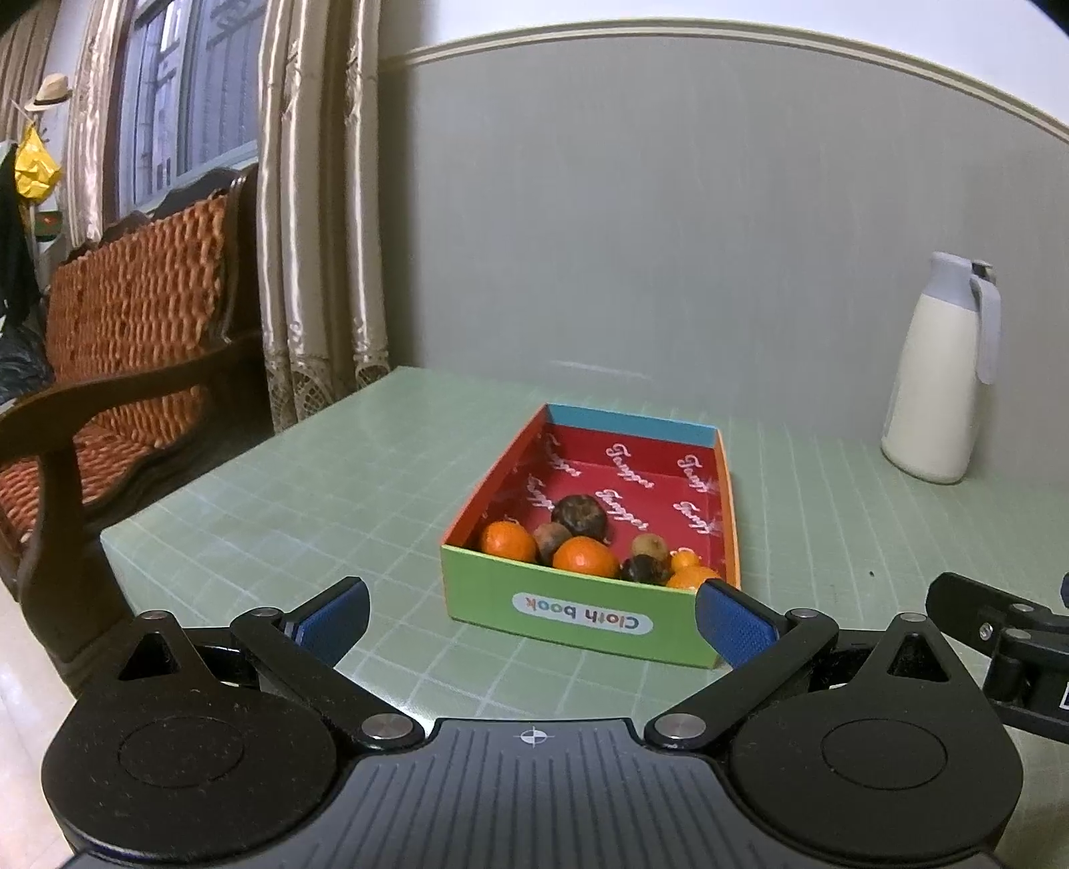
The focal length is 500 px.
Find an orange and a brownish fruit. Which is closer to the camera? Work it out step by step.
Orange: at (502, 538), depth ≈ 31.4 cm
Brownish fruit: at (580, 514), depth ≈ 36.1 cm
Comparison: 31.4 < 36.1
Answer: orange
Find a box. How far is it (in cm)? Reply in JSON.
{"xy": [659, 474], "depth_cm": 46.7}
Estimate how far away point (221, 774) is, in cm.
4.3
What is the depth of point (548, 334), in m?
0.729
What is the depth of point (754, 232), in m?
0.556
